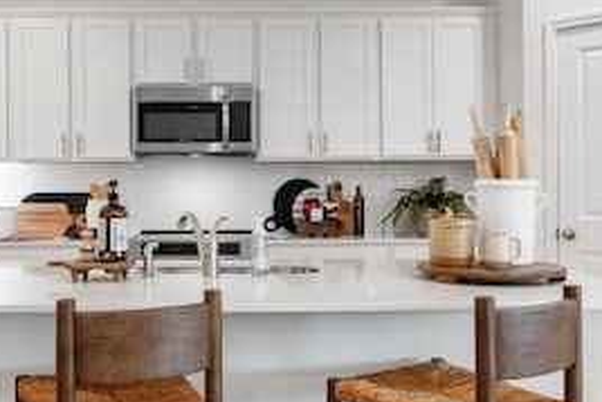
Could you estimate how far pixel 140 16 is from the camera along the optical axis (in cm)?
472

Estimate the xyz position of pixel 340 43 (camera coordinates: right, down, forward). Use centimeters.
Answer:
(24, -97, 480)

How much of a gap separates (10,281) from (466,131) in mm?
3231

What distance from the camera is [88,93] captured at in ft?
15.4

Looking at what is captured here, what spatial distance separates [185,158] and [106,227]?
2652mm

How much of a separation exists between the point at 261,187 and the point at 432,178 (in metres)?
1.10

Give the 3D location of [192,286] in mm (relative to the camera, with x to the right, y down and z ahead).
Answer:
(-320, 248, 2273)

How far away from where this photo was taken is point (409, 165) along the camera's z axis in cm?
509

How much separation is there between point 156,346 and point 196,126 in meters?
3.20

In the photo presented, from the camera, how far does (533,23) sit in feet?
14.2

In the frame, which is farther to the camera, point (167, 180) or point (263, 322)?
point (167, 180)

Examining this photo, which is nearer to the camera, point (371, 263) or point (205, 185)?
point (371, 263)

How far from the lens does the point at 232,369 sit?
2.18m

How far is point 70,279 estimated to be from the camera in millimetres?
2366

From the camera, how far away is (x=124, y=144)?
4735 millimetres

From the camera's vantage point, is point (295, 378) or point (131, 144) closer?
point (295, 378)

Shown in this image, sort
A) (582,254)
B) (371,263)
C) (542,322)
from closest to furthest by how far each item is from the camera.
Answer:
(542,322) < (371,263) < (582,254)

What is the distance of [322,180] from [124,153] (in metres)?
1.28

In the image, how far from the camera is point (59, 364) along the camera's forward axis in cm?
152

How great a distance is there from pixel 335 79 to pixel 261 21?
1.90 ft

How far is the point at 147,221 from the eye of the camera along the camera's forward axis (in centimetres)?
502

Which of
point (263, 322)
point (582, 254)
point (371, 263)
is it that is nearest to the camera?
point (263, 322)

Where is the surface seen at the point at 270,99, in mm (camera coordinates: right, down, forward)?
(-191, -621, 4771)
